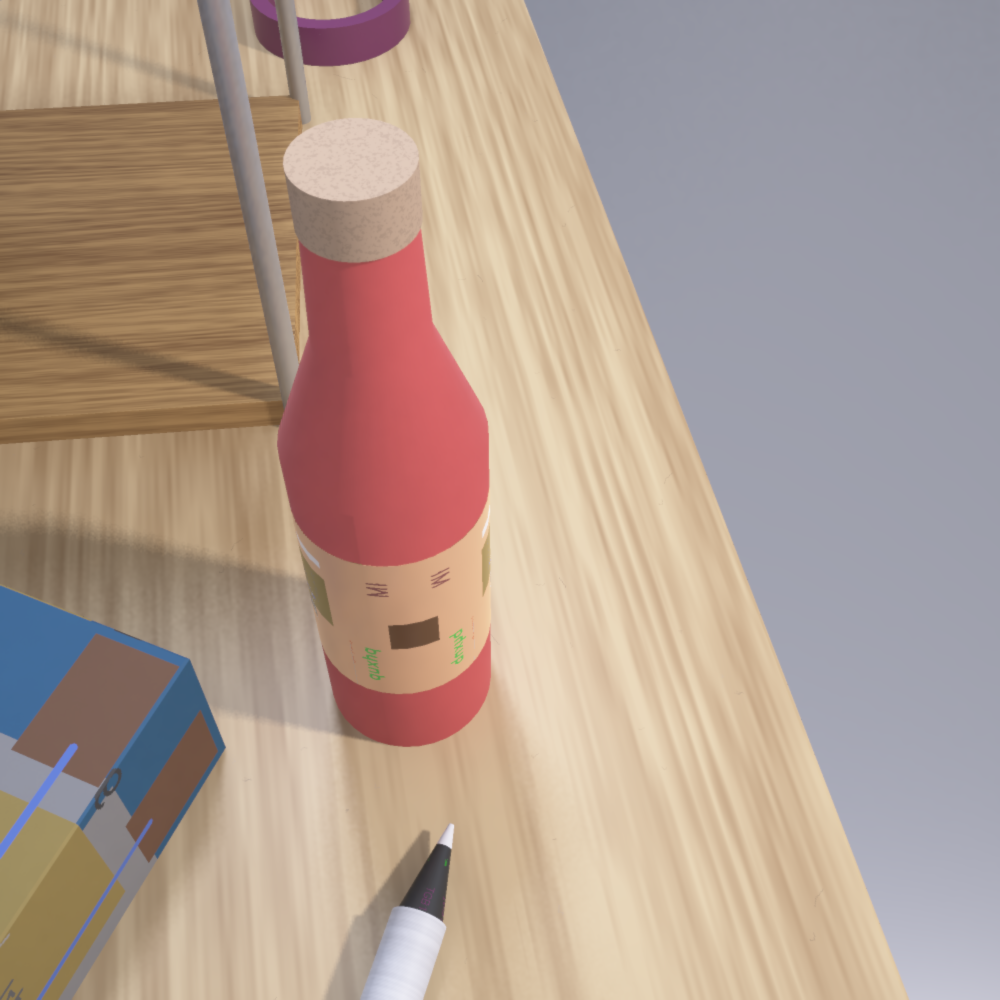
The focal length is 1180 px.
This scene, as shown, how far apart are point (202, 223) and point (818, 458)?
3.910 feet

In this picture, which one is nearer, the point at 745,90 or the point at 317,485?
the point at 317,485

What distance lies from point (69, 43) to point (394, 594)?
51.9 cm

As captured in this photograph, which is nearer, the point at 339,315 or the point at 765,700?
the point at 339,315

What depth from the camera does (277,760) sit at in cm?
42.3

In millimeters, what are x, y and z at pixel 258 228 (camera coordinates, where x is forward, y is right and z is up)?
(429, -88, 99)

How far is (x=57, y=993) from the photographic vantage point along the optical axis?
36.2cm

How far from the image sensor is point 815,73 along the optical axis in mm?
2181

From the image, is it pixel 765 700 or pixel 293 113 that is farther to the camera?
pixel 293 113

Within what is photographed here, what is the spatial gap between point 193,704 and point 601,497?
19.2 cm

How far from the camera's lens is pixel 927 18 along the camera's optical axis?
229.6 cm

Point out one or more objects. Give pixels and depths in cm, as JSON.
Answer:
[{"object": "bottle", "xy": [384, 448], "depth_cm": 30.5}]

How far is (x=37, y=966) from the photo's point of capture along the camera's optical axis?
1.130 feet

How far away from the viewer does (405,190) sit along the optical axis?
0.26 m

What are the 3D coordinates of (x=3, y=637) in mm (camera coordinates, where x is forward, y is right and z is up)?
(379, -159, -44)

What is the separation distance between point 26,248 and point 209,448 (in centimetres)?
15.3

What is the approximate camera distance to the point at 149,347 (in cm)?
52.7

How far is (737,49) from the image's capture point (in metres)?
2.23
